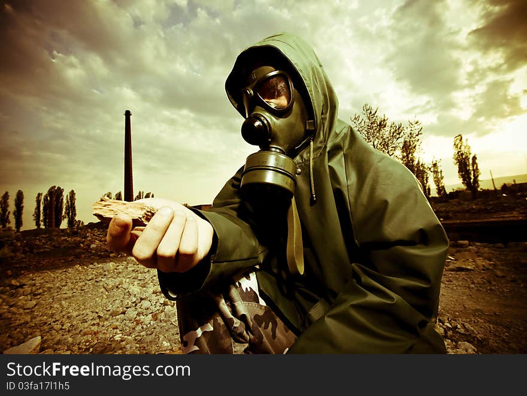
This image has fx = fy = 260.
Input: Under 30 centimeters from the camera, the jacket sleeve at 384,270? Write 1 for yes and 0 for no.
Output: 0
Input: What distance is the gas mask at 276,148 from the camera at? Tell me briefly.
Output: 66.9 centimeters.
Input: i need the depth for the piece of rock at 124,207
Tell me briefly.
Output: Roughly 41.7 centimeters from the viewpoint.
